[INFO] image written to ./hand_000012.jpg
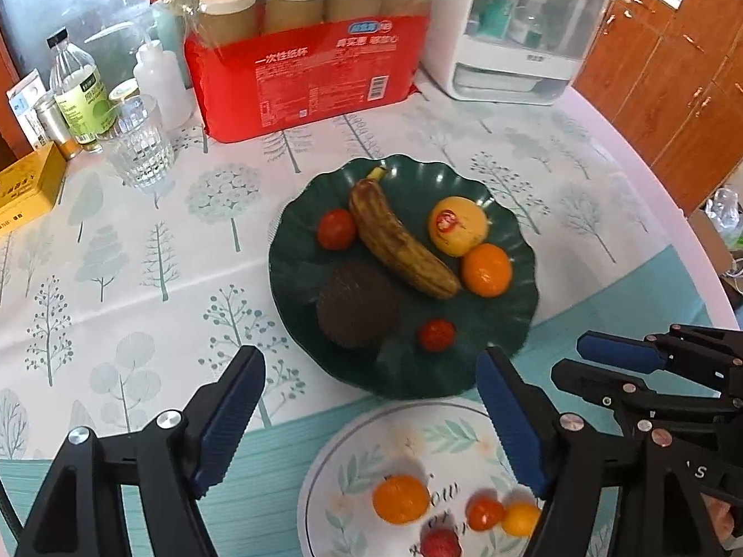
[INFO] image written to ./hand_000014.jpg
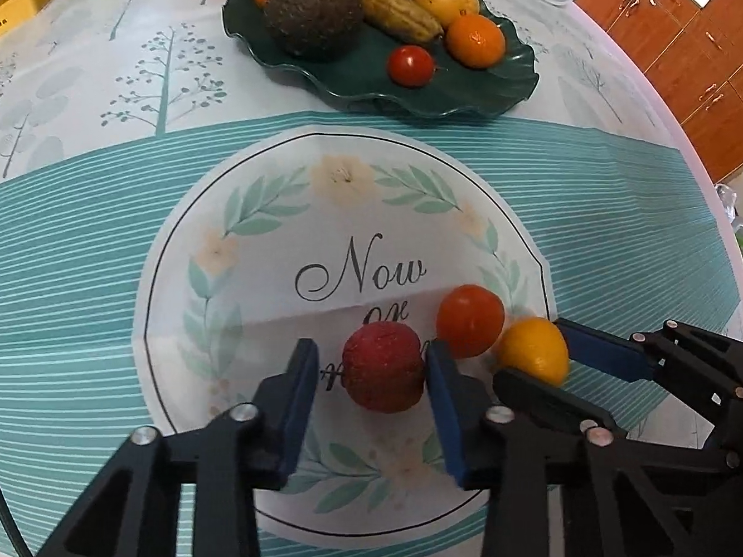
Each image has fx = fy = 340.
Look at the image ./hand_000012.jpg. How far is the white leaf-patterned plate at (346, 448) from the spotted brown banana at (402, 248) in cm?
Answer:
16.7 centimetres
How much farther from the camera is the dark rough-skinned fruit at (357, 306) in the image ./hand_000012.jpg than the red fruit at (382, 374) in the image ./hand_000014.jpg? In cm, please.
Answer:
12.5 centimetres
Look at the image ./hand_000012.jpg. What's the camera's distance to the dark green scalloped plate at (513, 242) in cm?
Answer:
31.4 centimetres
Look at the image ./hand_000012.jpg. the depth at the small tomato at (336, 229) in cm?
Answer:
29.4 centimetres
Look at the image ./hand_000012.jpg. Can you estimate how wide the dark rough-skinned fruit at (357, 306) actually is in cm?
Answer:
5.9 centimetres
